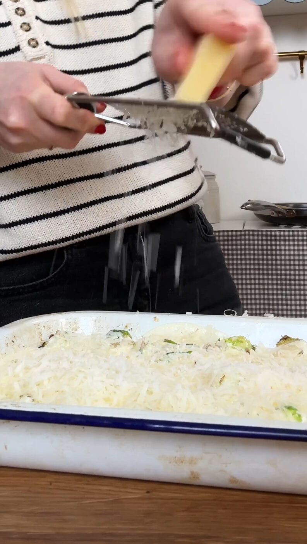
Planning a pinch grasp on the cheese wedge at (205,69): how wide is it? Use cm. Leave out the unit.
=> 4
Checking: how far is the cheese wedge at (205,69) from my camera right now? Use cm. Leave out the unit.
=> 85
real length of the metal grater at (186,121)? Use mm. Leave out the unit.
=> 232
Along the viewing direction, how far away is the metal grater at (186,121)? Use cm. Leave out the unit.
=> 84
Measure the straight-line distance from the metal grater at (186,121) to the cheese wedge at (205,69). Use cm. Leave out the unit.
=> 6
